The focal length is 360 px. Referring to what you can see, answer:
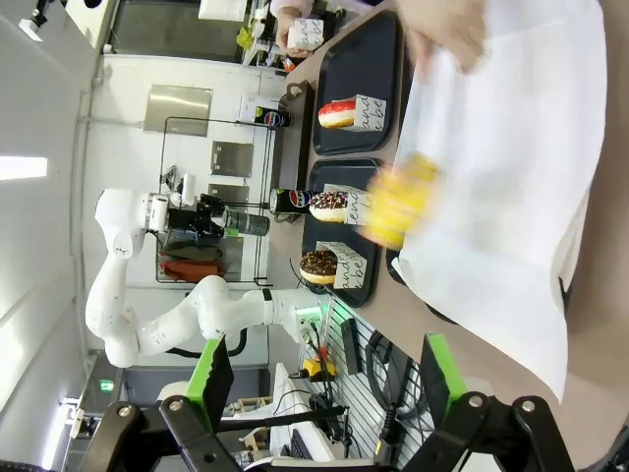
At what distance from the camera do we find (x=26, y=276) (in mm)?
2411

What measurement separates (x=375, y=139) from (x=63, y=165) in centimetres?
373.1

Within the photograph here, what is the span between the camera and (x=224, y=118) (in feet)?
12.63

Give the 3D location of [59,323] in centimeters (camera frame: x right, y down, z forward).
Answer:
(-269.5, 84.2, 300.5)

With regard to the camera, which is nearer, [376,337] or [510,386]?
[510,386]

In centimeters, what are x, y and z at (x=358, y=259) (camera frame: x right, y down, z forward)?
(7.4, 2.7, 60.7)

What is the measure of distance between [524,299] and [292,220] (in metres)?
0.74

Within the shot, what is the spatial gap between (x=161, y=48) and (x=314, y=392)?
411.2 centimetres

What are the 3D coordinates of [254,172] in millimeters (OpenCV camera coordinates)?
(-715, -823, 4068)

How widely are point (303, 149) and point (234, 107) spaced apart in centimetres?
335.6

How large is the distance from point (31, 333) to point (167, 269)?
1780mm

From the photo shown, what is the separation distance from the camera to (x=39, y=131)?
2459 mm

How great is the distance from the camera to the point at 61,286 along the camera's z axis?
121.85 inches

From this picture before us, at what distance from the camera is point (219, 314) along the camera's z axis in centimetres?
100.2

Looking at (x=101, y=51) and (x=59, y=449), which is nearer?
(x=59, y=449)

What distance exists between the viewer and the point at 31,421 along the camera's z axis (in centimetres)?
217.4

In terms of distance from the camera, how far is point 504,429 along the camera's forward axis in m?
0.08

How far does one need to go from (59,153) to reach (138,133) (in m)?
0.97

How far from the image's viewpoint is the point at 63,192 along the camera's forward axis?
3.07 m

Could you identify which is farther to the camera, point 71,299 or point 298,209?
point 71,299

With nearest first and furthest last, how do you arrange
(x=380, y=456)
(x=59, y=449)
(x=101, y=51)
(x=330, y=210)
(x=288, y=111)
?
(x=330, y=210) → (x=380, y=456) → (x=288, y=111) → (x=59, y=449) → (x=101, y=51)

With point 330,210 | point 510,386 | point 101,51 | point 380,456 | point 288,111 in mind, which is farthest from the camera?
point 101,51

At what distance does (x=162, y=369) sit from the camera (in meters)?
3.88
